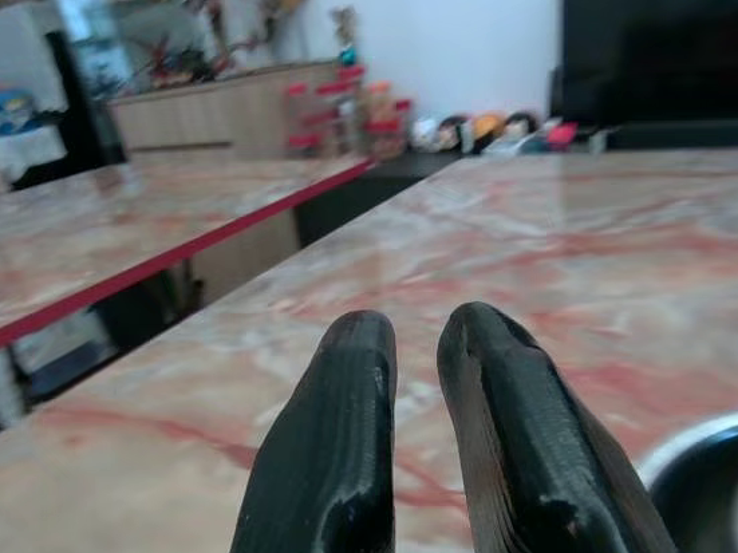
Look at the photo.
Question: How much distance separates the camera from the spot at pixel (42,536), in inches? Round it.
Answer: Depth: 10 inches.

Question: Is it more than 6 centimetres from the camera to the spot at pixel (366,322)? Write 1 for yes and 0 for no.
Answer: 1

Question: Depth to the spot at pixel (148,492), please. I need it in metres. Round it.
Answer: Looks like 0.28 metres.

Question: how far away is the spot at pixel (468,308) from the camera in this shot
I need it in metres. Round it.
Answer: Close to 0.10 metres.

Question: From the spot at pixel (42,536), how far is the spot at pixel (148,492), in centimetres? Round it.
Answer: Around 5 centimetres, point to point.

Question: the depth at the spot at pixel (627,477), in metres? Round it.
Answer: Maybe 0.06 metres.

